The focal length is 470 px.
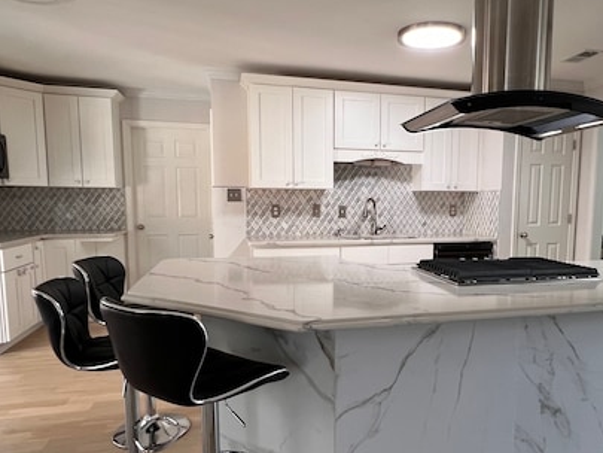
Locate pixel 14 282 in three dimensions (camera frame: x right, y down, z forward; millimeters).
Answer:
(-2299, 470, 4227)

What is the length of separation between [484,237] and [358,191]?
137 cm

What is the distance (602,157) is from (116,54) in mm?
4422

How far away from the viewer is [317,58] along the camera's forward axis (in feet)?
12.9

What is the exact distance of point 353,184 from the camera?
4845mm

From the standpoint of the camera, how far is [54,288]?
218 cm

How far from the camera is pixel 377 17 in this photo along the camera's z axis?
2.99 m

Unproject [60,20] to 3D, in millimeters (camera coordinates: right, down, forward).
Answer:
(-1517, -1315, 3391)

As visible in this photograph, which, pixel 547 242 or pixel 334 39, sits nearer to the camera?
pixel 334 39

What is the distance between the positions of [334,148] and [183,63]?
144cm

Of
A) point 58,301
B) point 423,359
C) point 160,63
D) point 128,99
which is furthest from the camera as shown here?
point 128,99

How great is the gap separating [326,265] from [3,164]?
139 inches

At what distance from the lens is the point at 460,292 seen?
1809 millimetres

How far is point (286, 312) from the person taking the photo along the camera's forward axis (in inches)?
60.7

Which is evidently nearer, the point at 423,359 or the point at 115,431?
the point at 423,359

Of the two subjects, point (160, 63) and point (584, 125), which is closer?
point (584, 125)

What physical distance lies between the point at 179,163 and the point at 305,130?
6.26ft

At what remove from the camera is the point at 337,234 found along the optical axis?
190 inches

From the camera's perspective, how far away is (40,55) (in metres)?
4.33

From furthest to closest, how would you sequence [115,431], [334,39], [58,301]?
[334,39] → [115,431] → [58,301]

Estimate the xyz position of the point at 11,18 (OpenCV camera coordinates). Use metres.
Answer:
(-1.84, -1.33, 3.46)

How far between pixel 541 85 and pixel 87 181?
449 centimetres

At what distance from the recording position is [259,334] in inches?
77.2
